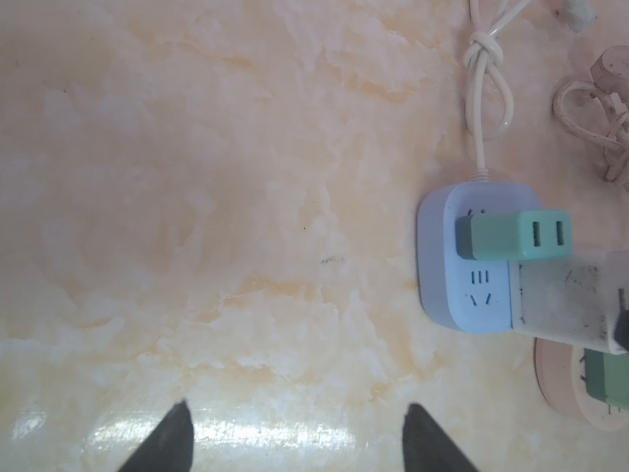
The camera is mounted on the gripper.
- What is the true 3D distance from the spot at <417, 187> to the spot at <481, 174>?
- Taking depth into account, the spot at <417, 187> and the spot at <481, 174> are 4.9 cm apart.
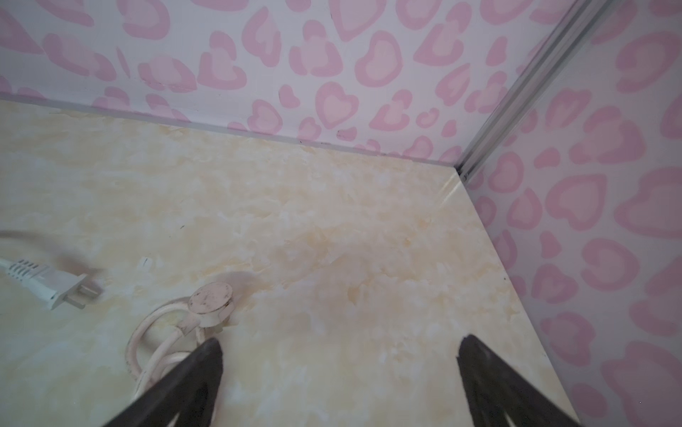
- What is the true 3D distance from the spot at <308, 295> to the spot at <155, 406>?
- Taking depth into account, the spot at <308, 295> and the spot at <155, 406> are 20.5 cm apart.
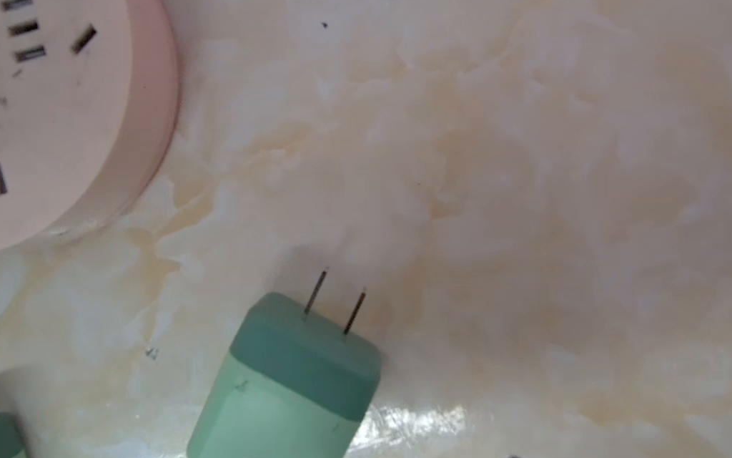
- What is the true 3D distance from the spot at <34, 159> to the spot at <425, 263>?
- Taking depth into account, the spot at <34, 159> and the spot at <425, 263> are 11.3 cm apart.
